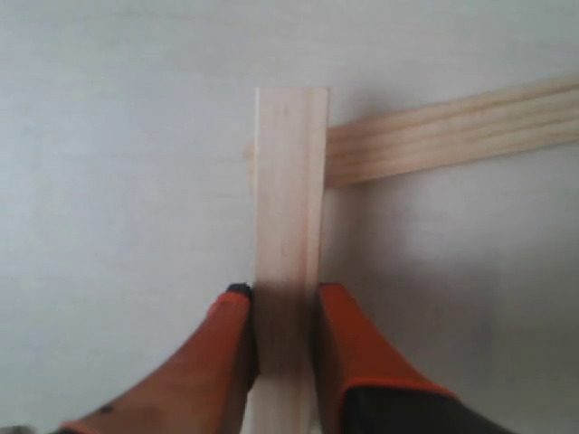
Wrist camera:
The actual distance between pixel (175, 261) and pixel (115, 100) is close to 5.5 centimetres.
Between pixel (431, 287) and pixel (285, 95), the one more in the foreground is pixel (285, 95).
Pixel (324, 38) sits 13.5 centimetres from the camera.
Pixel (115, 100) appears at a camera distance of 14.2 centimetres.
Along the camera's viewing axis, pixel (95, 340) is 15.2 centimetres out.
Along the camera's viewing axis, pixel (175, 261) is 14.7 centimetres out.
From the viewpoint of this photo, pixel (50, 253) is 15.0 centimetres away.
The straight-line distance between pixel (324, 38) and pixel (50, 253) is 11.3 centimetres.
